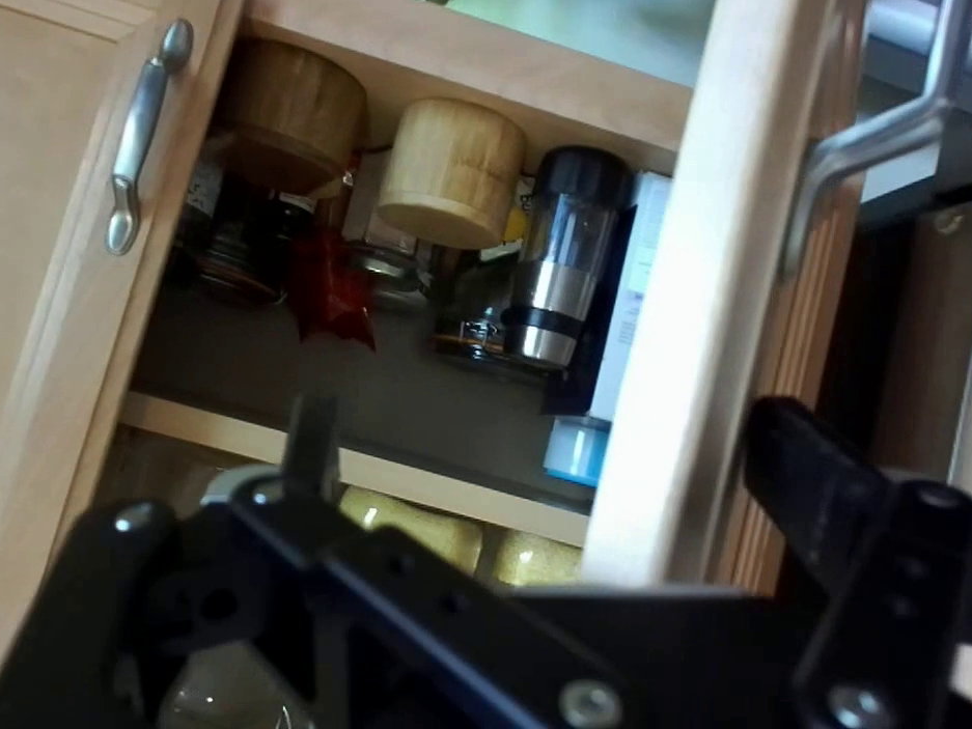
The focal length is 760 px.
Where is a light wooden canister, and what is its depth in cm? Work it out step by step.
Pixel: (455, 160)
Opposite edges: (434, 242), (471, 103)
Size in pixels = √((471 - 434)² + (242 - 103)²) = 144 px
Physical size ≈ 9.5 cm
Distance = focal length × physical size / size in pixels = 760 × 9.5 / 144 = 50.1 cm
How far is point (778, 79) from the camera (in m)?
0.14
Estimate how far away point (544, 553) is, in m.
0.52
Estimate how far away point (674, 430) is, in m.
0.14
